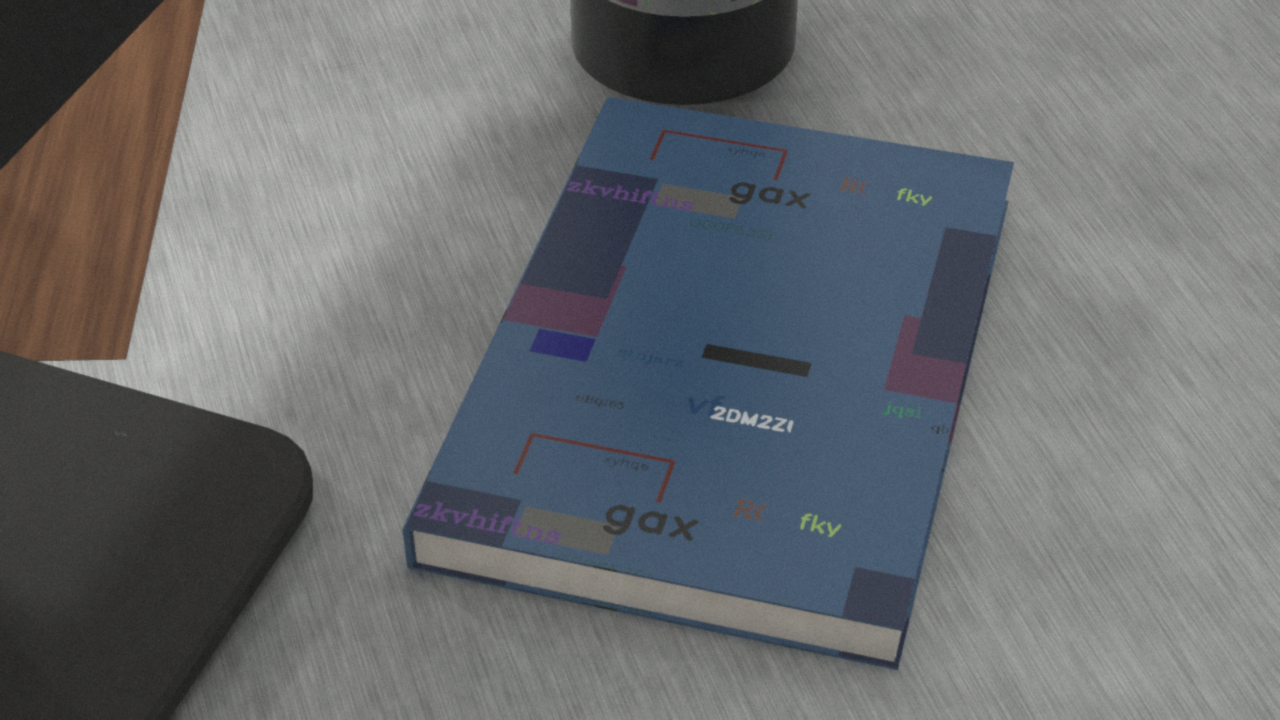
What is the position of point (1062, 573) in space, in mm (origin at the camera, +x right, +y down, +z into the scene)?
(126, 64, 644)

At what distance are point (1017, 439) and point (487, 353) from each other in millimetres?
171

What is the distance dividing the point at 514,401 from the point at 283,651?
0.11 m

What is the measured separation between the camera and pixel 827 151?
2.499ft

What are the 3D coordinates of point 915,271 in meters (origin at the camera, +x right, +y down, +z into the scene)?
(0.091, -0.029, 0.715)

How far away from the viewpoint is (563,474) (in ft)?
2.13

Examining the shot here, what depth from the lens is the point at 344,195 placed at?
2.541 ft

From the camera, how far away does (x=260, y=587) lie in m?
0.64

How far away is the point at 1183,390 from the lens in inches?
27.55

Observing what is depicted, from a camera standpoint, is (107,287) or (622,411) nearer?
(622,411)

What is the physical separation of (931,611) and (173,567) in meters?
0.22

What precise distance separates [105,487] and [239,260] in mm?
120

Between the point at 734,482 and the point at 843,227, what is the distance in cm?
12.5

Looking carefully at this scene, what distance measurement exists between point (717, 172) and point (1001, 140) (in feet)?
0.38

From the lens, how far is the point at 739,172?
0.75 m

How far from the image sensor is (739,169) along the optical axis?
755 millimetres

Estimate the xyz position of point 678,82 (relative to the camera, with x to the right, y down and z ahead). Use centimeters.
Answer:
(1.4, -10.4, 80.5)

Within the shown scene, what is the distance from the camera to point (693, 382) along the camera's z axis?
0.68 m

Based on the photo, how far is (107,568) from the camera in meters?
0.63

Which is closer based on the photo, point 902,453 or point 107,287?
point 902,453

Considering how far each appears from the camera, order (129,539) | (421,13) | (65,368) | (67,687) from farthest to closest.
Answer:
1. (421,13)
2. (65,368)
3. (129,539)
4. (67,687)

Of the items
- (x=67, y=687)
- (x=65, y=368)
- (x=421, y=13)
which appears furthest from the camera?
(x=421, y=13)

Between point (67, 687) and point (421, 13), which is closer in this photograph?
point (67, 687)
